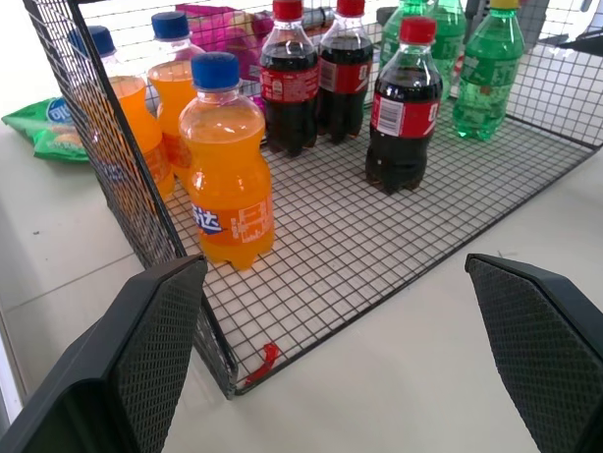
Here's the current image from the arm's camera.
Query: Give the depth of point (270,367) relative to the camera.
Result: 248 mm
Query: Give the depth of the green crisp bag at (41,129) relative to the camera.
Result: 439 mm
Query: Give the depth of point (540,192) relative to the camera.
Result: 393 mm
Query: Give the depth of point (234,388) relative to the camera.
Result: 232 mm
